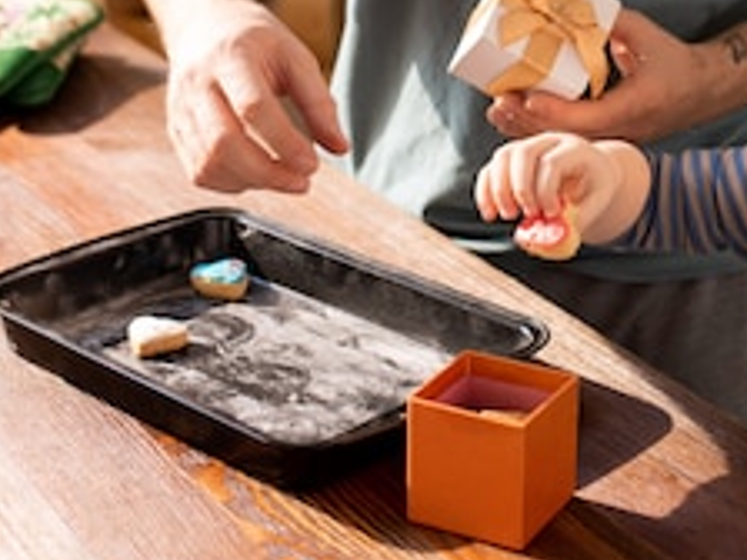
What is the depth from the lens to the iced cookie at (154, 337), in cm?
138.2
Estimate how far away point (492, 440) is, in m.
1.181
